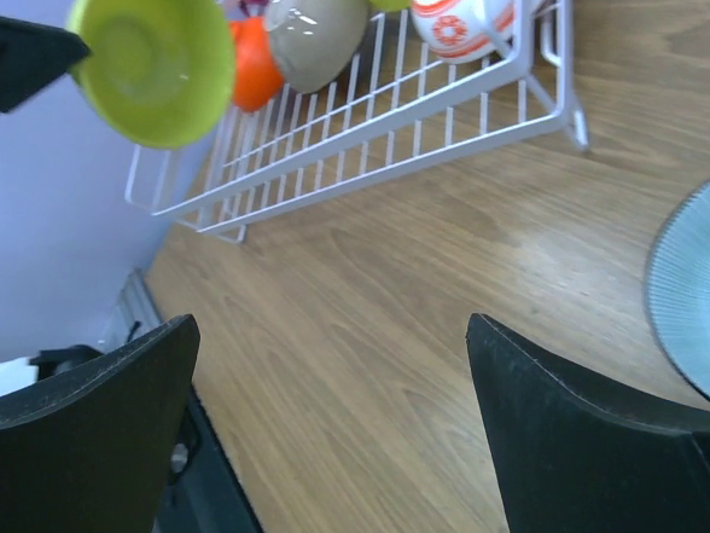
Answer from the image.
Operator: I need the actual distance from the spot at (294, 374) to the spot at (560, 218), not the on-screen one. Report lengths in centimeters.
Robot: ~26.4 cm.
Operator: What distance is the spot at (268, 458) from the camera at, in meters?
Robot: ~0.428 m.
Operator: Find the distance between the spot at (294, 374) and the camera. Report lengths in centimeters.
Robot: ~43.5 cm.
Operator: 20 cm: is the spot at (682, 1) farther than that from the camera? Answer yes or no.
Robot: Yes.
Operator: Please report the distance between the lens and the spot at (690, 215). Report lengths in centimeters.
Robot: ~20.3 cm.
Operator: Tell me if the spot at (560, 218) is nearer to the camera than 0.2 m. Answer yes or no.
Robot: No.
